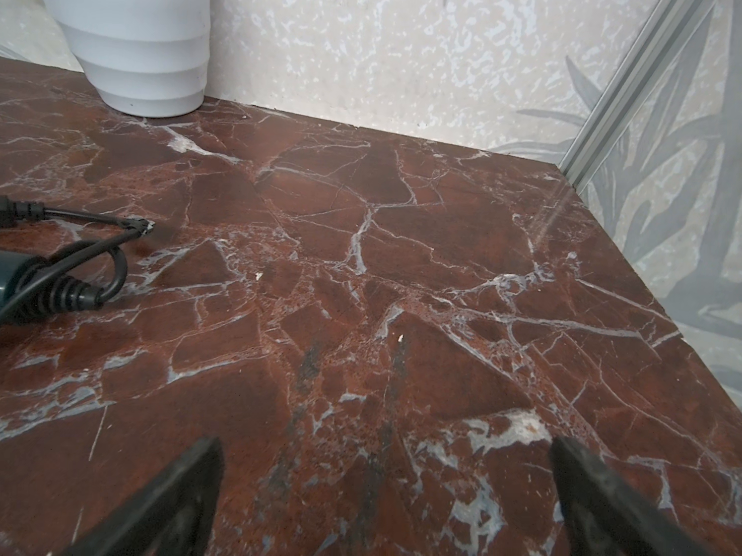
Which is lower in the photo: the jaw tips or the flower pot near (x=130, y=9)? the jaw tips
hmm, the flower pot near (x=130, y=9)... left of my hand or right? left
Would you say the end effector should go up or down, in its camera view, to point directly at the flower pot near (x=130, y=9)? up
